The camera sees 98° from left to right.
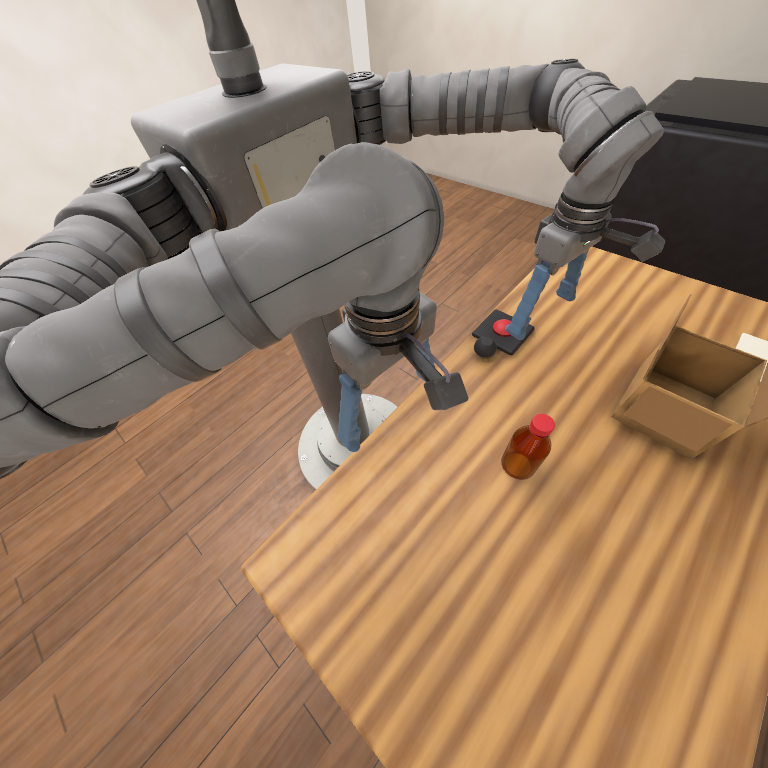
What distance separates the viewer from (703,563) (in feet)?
1.795

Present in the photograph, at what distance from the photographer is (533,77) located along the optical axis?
57.6cm

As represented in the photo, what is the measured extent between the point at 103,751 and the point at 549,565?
1.503 meters

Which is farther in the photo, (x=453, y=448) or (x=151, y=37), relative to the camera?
(x=151, y=37)

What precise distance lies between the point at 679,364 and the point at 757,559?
375 millimetres

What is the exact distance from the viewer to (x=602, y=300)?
921mm

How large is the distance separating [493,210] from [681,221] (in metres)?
1.440

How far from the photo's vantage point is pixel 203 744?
40.49 inches

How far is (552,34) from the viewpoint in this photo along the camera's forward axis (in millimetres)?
2035

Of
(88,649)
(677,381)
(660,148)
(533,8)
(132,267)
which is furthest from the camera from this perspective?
(533,8)

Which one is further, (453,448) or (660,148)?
(660,148)

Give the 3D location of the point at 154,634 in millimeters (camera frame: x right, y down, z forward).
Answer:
(-831, 907, 1206)

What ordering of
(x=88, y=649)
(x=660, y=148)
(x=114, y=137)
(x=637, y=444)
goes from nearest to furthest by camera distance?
1. (x=637, y=444)
2. (x=88, y=649)
3. (x=660, y=148)
4. (x=114, y=137)

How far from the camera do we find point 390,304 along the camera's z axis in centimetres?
24.8

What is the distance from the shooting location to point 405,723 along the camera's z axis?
466mm

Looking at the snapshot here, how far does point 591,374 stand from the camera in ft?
2.564

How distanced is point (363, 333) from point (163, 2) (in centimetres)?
328.6

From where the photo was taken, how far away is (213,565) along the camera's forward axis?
1.325m

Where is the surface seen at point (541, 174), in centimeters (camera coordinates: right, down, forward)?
(121.3, -161.4, 256.5)

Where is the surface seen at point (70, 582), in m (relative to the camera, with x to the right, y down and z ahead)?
(-1.253, 0.794, 1.331)

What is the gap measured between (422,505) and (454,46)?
3.245 meters

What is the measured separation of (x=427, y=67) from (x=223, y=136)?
310.8cm

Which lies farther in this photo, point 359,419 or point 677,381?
point 359,419
